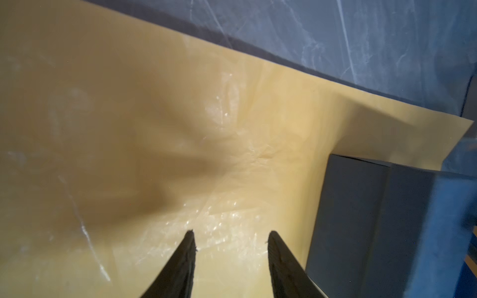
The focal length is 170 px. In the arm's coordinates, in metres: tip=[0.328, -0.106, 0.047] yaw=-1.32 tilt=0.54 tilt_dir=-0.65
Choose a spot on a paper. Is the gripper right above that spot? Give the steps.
Paper: pixel (232, 116)
Where the gripper would land: (211, 212)
Offset right in the picture ~ 0.016 m
Offset up in the picture ~ 0.067 m
Picture right, in the arm's axes = (cos(yaw), sin(yaw)) = (cos(-1.32), sin(-1.32)) = (0.248, -0.969)
Picture up, in the arm's axes = (-sin(yaw), cos(yaw)) = (0.969, 0.248)
Move = offset right * picture right + offset up * picture up = 0.016 * (0.248, -0.969) + 0.067 * (0.969, 0.248) = (0.069, 0.001) m
Goal = tip + move = (0.328, -0.106) + (0.069, 0.001) = (0.397, -0.105) m
Distance to move = sqrt(0.069**2 + 0.001**2) = 0.069 m
Lined up (within 0.02 m)? 0.069 >= 0.02, so no
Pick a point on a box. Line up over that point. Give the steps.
Box: pixel (361, 219)
Where the gripper would land: (211, 212)
Offset right in the picture ~ 0.118 m
Offset up in the picture ~ -0.014 m
Picture right, in the arm's axes = (cos(yaw), sin(yaw)) = (cos(-1.32), sin(-1.32)) = (0.248, -0.969)
Picture up, in the arm's axes = (-sin(yaw), cos(yaw)) = (0.969, 0.248)
Move = offset right * picture right + offset up * picture up = 0.118 * (0.248, -0.969) + (-0.014) * (0.969, 0.248) = (0.016, -0.118) m
Goal = tip + move = (0.328, -0.106) + (0.016, -0.118) = (0.344, -0.224) m
Distance to move = sqrt(0.016**2 + (-0.118)**2) = 0.119 m
Lined up to begin with (within 0.02 m)? 0.119 >= 0.02, so no
